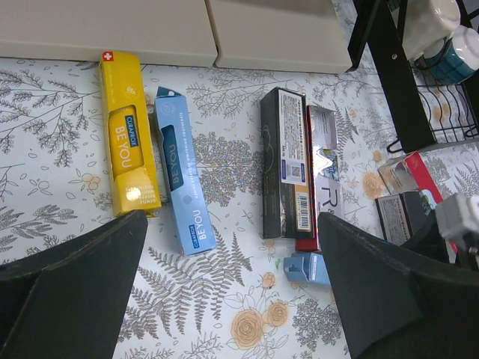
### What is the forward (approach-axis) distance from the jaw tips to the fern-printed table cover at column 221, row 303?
2 cm or so.

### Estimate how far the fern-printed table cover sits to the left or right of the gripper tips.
Around 1 cm left.

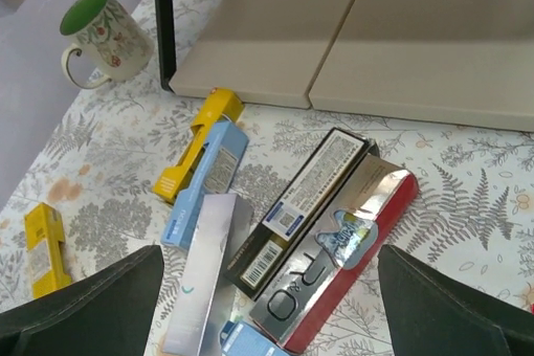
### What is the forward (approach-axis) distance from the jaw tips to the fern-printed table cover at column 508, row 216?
13 cm or so.

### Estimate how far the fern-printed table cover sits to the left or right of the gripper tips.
Around 20 cm right.

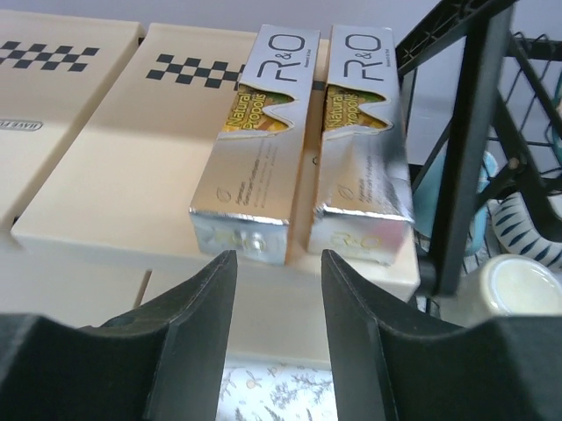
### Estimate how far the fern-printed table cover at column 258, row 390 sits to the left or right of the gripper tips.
Around 2 cm left.

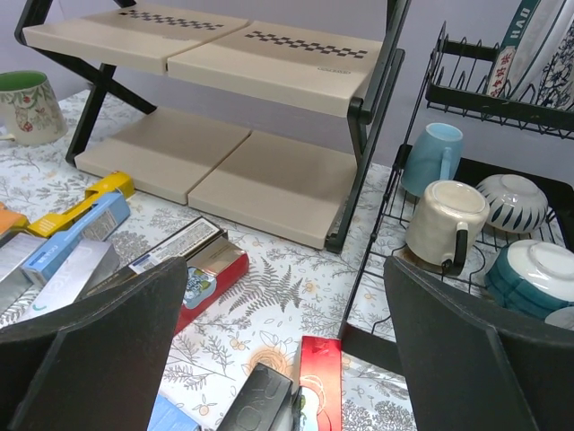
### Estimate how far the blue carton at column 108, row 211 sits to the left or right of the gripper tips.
Around 26 cm left.

